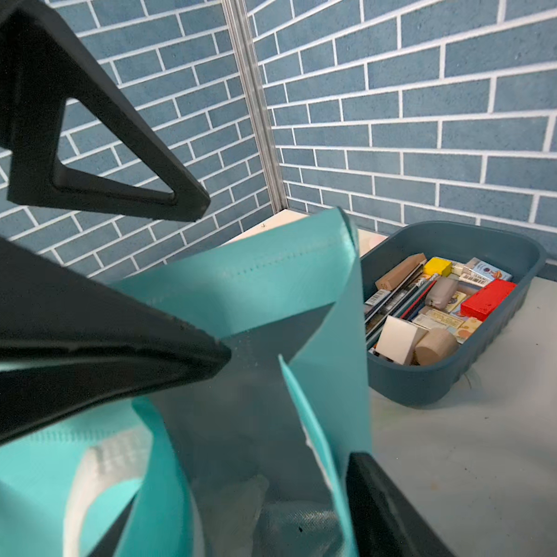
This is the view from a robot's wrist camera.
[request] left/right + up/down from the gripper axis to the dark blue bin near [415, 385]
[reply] Right: 139 millimetres / down: 109 millimetres.
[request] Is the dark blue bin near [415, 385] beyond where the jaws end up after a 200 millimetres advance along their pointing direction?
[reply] No.
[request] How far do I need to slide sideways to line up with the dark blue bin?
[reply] Right: 139 millimetres.
